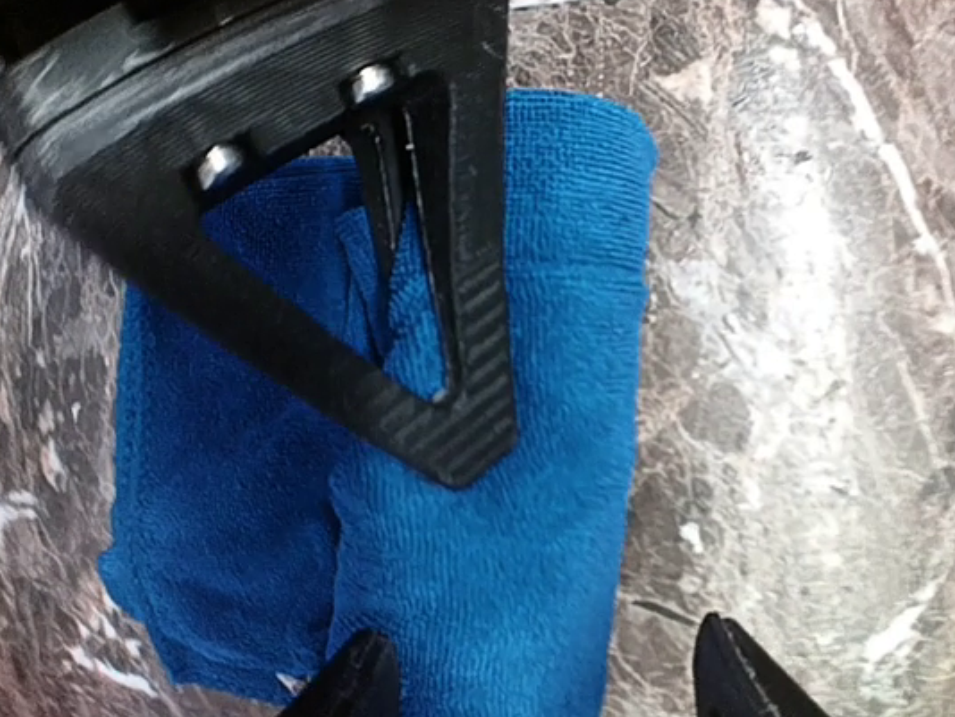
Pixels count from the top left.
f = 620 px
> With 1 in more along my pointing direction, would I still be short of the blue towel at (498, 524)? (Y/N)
N
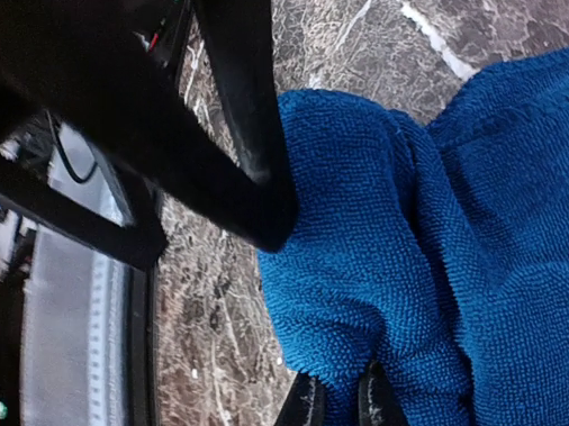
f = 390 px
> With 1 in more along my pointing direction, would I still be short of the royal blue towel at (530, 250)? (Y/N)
N
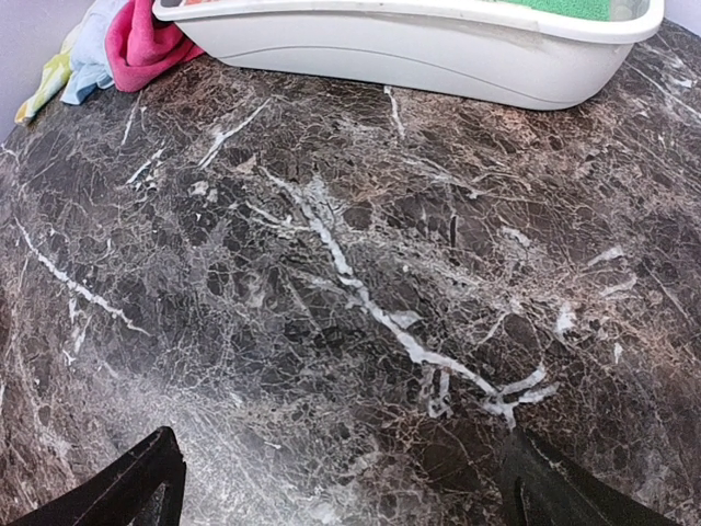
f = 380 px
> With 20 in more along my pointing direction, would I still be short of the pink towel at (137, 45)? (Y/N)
N
